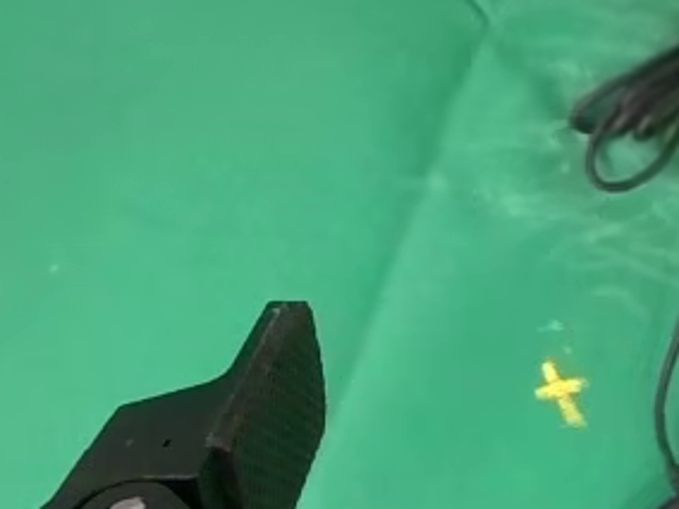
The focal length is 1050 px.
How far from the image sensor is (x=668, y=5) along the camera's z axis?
0.907 ft

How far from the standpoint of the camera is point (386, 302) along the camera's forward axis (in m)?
0.30

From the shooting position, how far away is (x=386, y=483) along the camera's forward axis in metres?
0.32

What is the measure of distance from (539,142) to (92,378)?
0.14 metres

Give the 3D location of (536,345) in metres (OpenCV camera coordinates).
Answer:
(0.058, 0.027, 0.302)

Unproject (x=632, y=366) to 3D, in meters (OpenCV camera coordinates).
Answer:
(0.087, 0.034, 0.303)

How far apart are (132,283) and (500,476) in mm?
119

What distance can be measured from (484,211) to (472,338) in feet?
0.12

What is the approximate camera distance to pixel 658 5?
0.28m

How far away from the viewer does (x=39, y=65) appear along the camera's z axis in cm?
28.9

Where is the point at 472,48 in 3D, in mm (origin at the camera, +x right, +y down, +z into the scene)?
(36, -56, 283)

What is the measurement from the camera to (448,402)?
30.8 centimetres

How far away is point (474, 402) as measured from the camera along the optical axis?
1.010ft

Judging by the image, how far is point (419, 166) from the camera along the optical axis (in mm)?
291

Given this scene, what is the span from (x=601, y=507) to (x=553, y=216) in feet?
0.31

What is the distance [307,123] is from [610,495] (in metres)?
0.14

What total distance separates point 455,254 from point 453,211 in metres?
0.01

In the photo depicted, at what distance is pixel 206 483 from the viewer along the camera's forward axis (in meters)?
0.11
